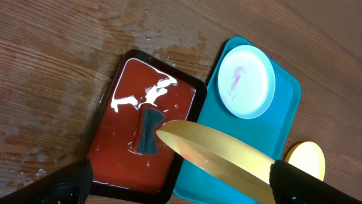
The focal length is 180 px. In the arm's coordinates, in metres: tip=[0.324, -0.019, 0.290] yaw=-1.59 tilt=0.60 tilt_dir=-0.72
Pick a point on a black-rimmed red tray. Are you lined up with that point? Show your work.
Black-rimmed red tray: pixel (115, 148)
Going straight down, the gripper lands at: (120, 118)
Error right in the picture ≈ -0.010 m
Error up in the picture ≈ -0.059 m
Picture right, in the arm's axes = (cos(yaw), sin(yaw)) = (cos(-1.59), sin(-1.59)) = (-0.019, -1.000)
Picture up, in the arm's axes = (-sin(yaw), cos(yaw)) = (1.000, -0.019)
Move = error right * picture right + error up * picture up = -0.010 * (-0.019, -1.000) + (-0.059) * (1.000, -0.019) = (-0.059, 0.011) m
Goal = tip + move = (0.324, -0.019) + (-0.059, 0.011) = (0.265, -0.008) m
Distance to move = sqrt((-0.059)^2 + 0.011^2) = 0.060 m
Lined up (within 0.02 m)? 0.060 >= 0.02, so no
